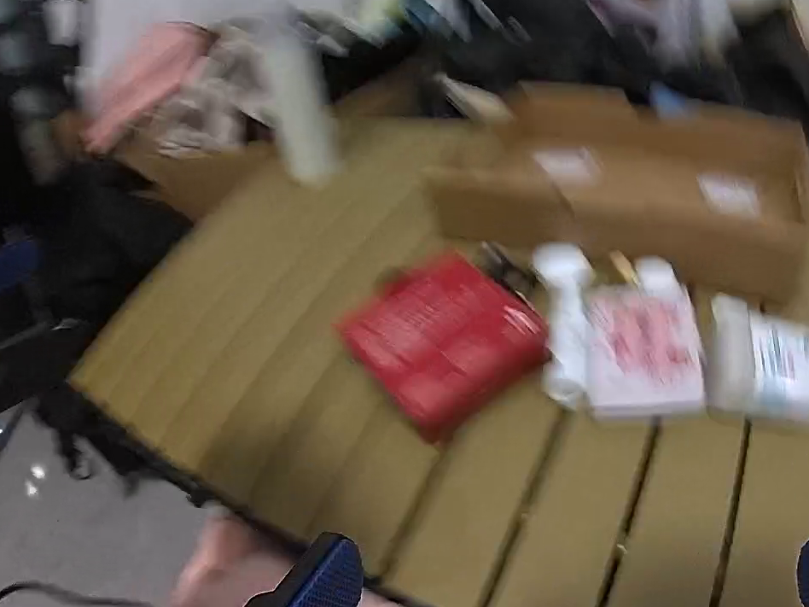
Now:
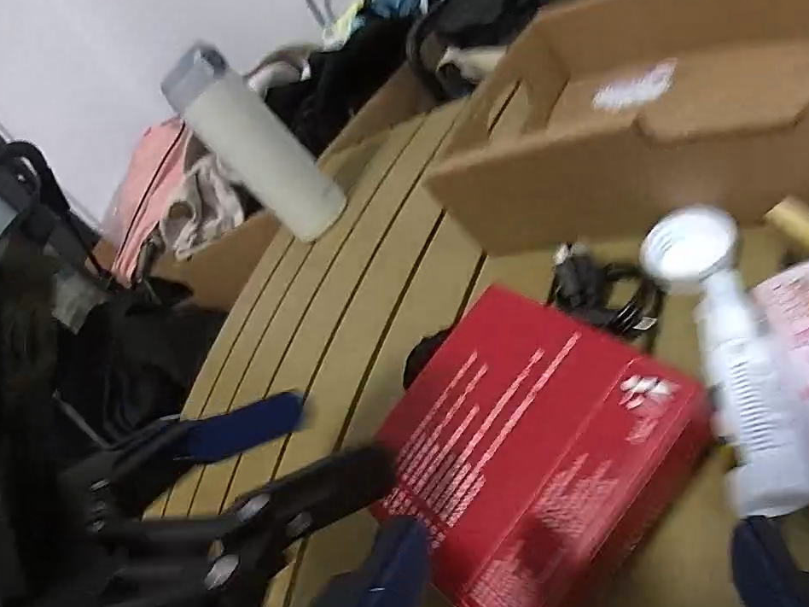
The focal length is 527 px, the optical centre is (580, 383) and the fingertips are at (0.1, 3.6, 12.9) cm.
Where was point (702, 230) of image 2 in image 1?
[566, 256]
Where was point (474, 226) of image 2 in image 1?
[437, 214]
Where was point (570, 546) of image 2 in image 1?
[462, 376]
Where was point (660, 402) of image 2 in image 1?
[522, 323]
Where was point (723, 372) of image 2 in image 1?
[559, 325]
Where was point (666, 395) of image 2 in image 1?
[526, 322]
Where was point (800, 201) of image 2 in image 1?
[623, 256]
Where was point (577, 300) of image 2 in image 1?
[488, 271]
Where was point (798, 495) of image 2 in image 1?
[578, 386]
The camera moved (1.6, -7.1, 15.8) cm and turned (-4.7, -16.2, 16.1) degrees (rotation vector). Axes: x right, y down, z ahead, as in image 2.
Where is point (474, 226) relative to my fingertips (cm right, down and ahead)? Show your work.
Match in image 1: (437, 214)
Lens distortion: too large to triangulate
Depth ≈ 27.8 cm
Right of the camera ≈ -5.9 cm
Down from the camera ≈ -8.7 cm
From the fingertips = (right, down, depth) - fingertips = (-5.9, -8.7, 27.8) - (0.1, 3.6, 12.9) = (-6.0, -12.3, 14.9) cm
Between the fingers? no
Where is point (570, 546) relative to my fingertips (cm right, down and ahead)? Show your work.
Match in image 1: (462, 376)
Lens distortion: small
Without the rotation = (462, 376) rotated by (4.7, 16.2, -16.1) degrees = (608, 345)
Disparity in y = 345 - 546 = -201 px
Pixels from centre = 345 - 383 = -38 px
Depth = (focal length * move down - pixels from centre * move ahead) / disparity = (527 * (-7.1) - (-38) * 15.8) / (-201) = (-3741.7 - (-600.4)) / (-201) = -3141.3 / (-201) = 15.6 cm
Right of the camera ≈ -0.3 cm
Down from the camera ≈ 5.0 cm
From the fingertips = (right, down, depth) - fingertips = (-0.3, 5.0, 15.6) - (0.1, 3.6, 12.9) = (-0.4, 1.4, 2.7) cm
Between the fingers? no
